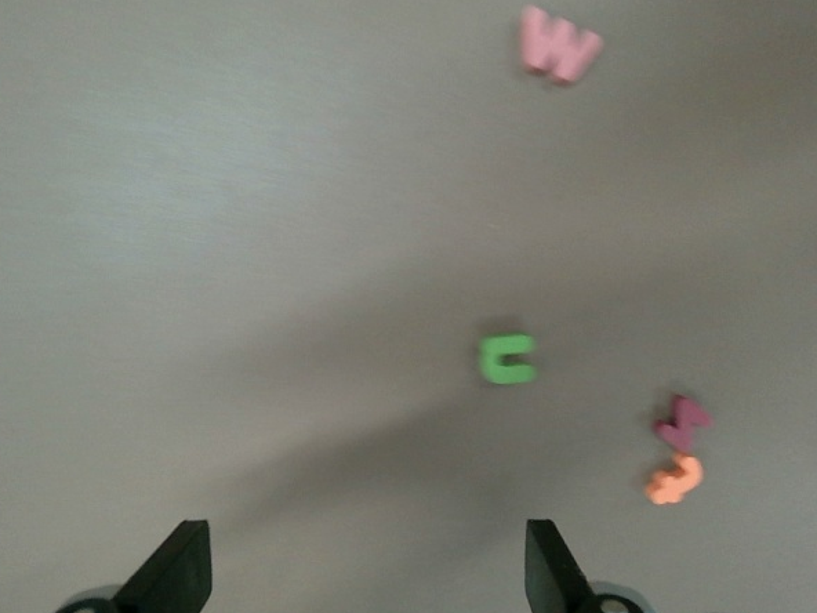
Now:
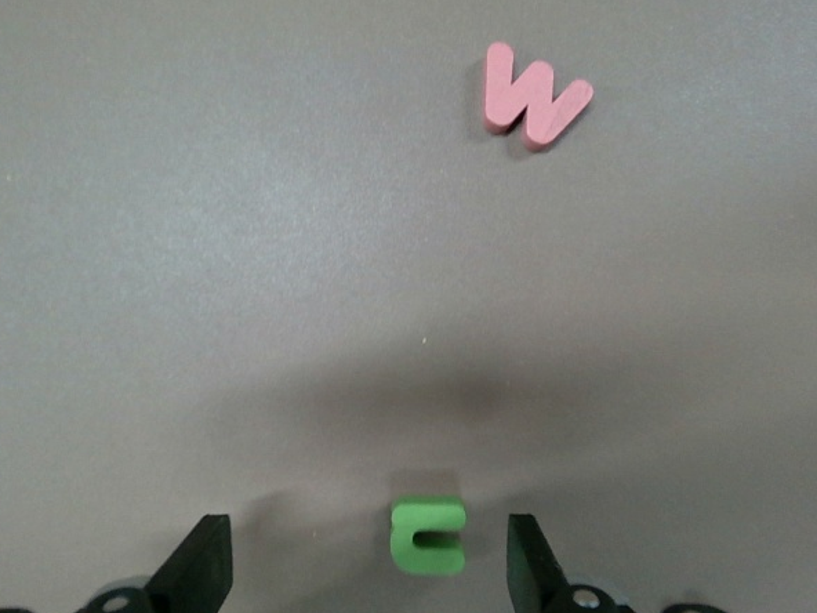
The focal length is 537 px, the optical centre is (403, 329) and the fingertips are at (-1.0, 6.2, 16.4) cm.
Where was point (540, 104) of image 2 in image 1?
[566, 52]
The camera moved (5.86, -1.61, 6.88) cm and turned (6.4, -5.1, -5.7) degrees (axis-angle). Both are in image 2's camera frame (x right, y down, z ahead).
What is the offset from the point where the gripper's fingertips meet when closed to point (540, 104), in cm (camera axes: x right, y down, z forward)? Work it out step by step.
Same point in image 1: (566, 52)
Lens distortion: small
Without the rotation = (566, 52) rotated by (-6.4, 5.1, 5.7) degrees = (634, 136)
Parallax in x = 634 - 540 = 94 px
Pixels from centre = 634 - 403 = 231 px
Depth = (focal length · move right - pixels from centre · move ahead) / parallax = (537 · 5.86 - 231 · 6.88) / 94 = (3146.82 - 1589.28) / 94 = 1557.54 / 94 = 16.6 cm
Right of the camera = (x - centre x) · depth / focal length = (540 - 403) · 16.6 / 537 = 4.2 cm
Down from the camera = (y - centre y) · depth / focal length = (104 - 329) · 16.6 / 537 = -7.0 cm
Offset = (right, down, depth) - fingertips = (4.2, -7.0, 16.6) - (-1.0, 6.2, 16.4) = (5.2, -13.2, 0.2) cm
Is that point where the fingertips would close? no
